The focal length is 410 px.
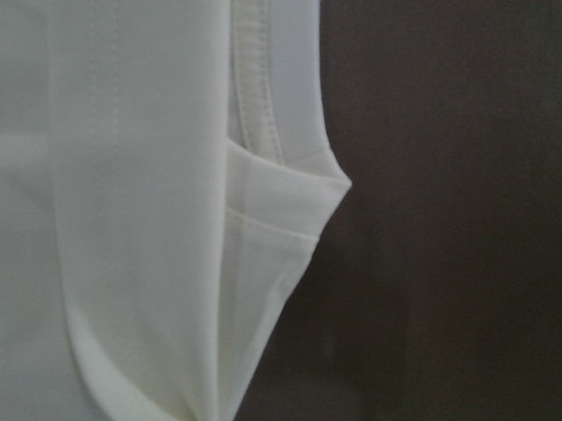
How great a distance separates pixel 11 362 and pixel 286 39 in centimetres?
13.5

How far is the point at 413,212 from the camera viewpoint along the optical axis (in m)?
0.150

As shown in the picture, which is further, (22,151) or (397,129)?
(397,129)

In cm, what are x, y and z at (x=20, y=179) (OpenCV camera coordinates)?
(-7.8, -0.9, 12.1)

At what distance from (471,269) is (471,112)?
0.060 metres

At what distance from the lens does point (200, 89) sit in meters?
0.128

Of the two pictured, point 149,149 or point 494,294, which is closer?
point 149,149

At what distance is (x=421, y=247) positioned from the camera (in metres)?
0.153

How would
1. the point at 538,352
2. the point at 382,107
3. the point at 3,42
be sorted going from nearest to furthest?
the point at 3,42 → the point at 382,107 → the point at 538,352

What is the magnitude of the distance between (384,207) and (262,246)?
0.046 m

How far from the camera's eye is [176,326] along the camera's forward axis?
132 mm

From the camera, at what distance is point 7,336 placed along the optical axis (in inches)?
4.95

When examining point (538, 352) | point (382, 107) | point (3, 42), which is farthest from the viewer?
point (538, 352)

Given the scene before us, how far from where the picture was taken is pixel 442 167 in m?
0.151

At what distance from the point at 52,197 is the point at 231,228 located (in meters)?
0.056

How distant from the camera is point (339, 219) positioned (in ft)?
0.475

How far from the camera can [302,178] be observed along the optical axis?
0.457ft

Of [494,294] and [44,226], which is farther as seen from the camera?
[494,294]

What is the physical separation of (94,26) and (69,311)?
88 mm

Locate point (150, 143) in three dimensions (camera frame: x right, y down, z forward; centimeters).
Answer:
(-4.1, -2.1, 12.7)

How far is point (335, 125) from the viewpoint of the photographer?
14.1 centimetres

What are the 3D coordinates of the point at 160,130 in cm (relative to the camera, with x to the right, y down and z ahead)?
(-3.8, -2.5, 12.7)

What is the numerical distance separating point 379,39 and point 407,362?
12.0 cm
